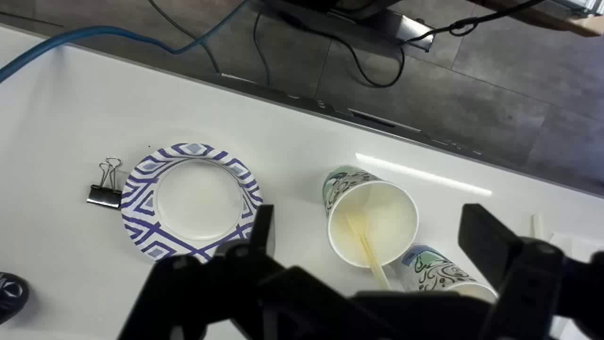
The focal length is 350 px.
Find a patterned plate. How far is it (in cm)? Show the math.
Pixel: (198, 200)
Edges: (129, 236), (246, 168)
Apparent span = sqrt((246 - 129)^2 + (236 - 168)^2) = 135 px
Actual span ≈ 15.0 cm
Depth = focal length * actual span / apparent span = 350 * 15.0 / 135 = 38.9 cm
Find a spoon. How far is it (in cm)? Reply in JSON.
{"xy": [369, 250], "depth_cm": 34.7}
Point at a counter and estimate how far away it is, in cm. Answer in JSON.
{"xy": [292, 141], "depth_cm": 40.6}
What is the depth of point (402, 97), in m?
1.253
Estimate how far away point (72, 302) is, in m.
0.435
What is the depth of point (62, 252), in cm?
41.5
